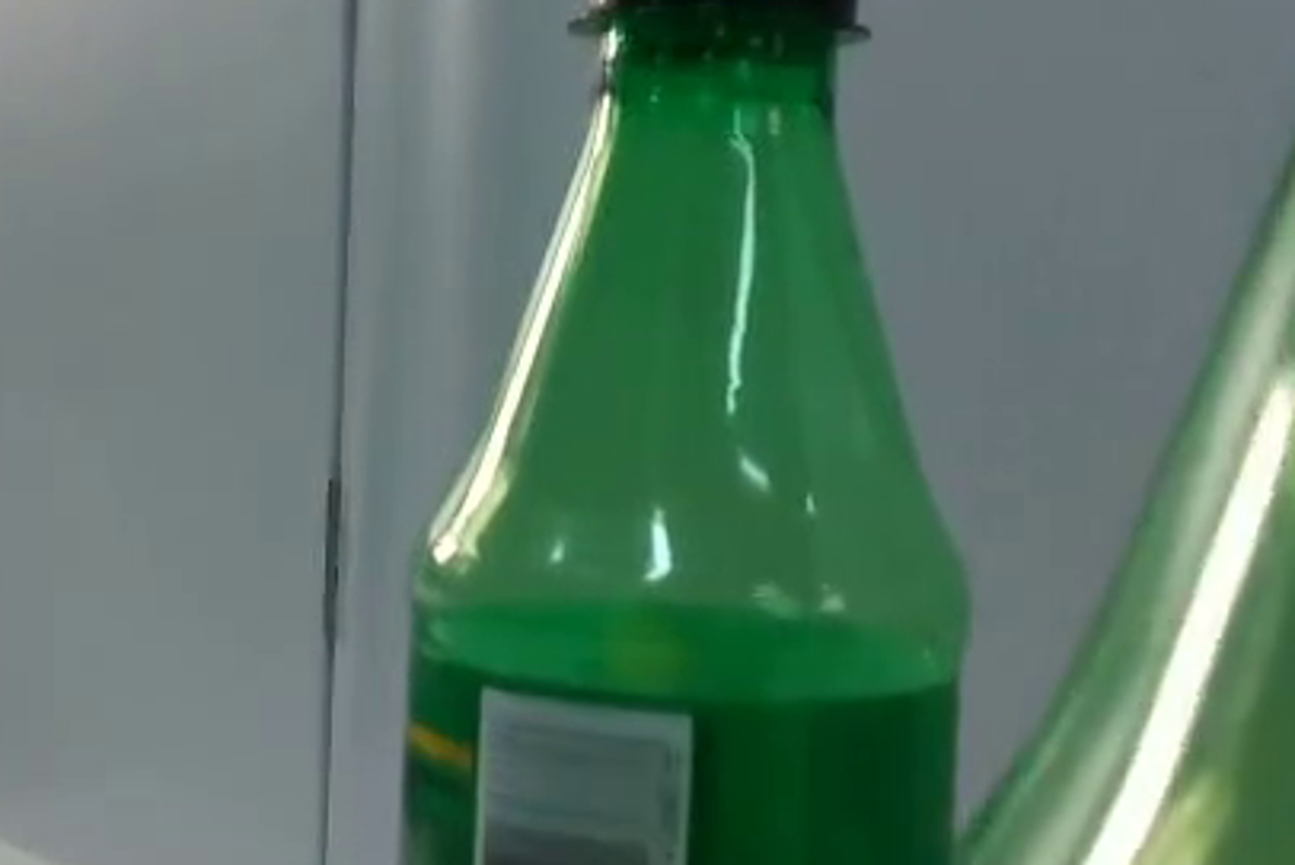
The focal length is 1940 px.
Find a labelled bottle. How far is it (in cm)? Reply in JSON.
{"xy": [674, 687], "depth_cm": 19.5}
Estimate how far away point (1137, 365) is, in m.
0.369
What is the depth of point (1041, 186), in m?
0.379
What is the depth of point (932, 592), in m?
0.211
